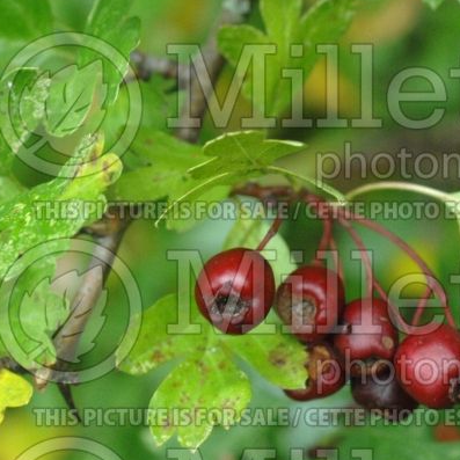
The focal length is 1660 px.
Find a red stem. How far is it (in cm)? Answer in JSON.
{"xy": [415, 261], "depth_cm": 22.6}
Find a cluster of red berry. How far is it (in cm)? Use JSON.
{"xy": [349, 336], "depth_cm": 22.3}
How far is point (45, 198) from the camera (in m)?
0.205
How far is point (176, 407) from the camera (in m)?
0.216
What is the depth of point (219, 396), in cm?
21.6
